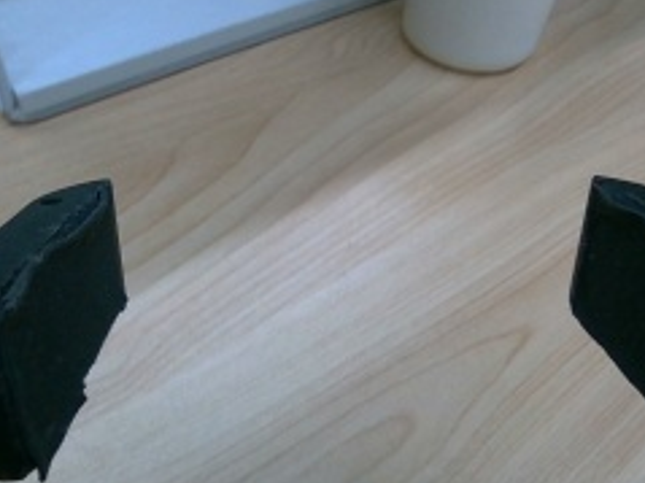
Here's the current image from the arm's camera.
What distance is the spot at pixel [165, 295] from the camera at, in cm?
Roughly 18.1 cm from the viewpoint.
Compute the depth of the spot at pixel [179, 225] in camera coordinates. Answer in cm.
It's roughly 19.8 cm from the lens.
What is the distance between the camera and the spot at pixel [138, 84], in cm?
Its depth is about 24.3 cm.
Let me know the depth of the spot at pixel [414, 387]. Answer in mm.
It's 169 mm away.
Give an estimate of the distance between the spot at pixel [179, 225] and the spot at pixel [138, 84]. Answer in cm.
I get 8.1 cm.
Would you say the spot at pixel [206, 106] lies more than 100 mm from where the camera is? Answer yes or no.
Yes
